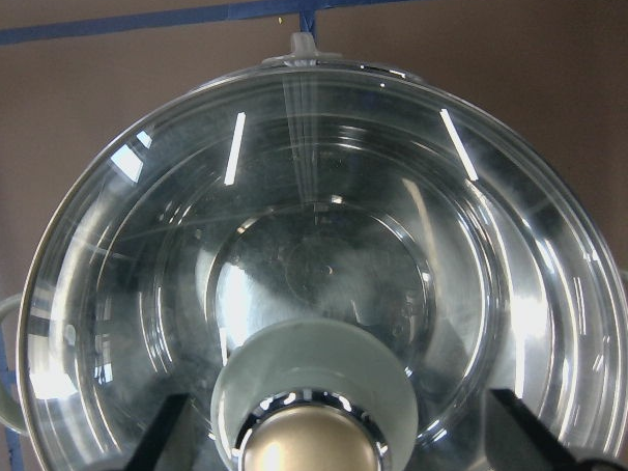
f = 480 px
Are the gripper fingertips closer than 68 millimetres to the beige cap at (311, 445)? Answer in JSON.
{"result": true}
